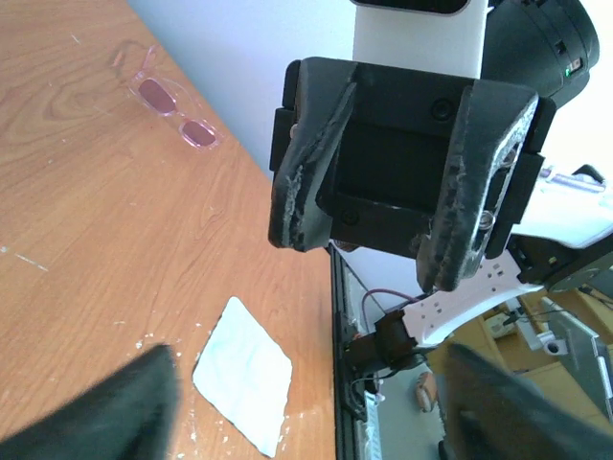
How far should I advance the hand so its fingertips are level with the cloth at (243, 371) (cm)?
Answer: 24.3
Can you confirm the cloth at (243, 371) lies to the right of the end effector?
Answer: no
